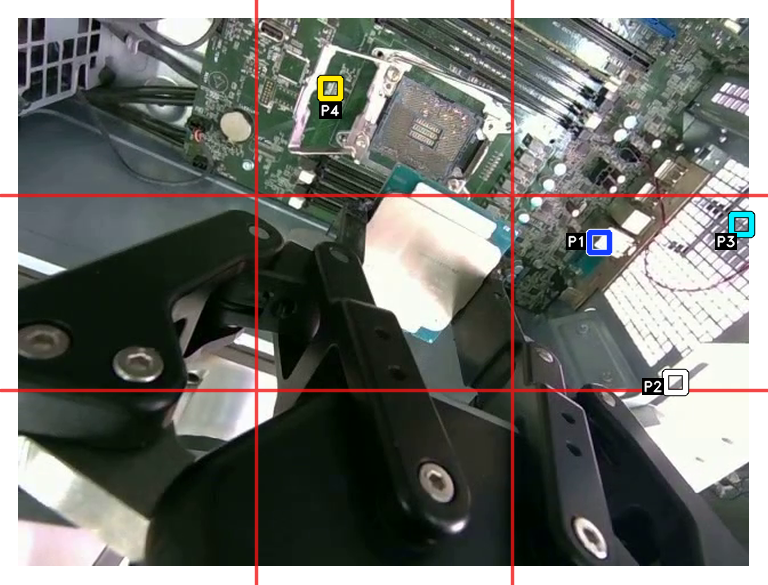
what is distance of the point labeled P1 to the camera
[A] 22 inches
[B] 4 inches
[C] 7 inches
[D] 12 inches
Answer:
D
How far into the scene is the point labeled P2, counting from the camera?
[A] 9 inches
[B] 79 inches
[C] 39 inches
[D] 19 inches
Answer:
A
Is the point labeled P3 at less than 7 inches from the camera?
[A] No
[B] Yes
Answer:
A
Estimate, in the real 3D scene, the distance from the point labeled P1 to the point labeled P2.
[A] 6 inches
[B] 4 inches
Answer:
B
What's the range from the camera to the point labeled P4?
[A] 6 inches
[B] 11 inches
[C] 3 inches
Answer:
B
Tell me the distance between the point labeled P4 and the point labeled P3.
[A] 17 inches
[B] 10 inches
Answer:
B
